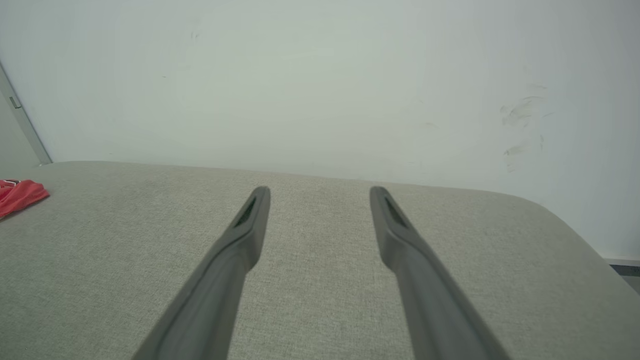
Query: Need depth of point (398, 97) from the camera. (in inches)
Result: Looks like 22.1 in.
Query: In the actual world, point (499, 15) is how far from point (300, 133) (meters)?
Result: They're about 0.469 m apart.
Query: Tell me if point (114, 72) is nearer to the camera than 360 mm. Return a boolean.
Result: false
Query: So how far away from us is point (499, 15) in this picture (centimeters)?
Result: It's 46.2 cm away.
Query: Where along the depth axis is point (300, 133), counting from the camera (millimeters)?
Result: The depth is 633 mm.
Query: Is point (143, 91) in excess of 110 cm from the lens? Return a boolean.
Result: false
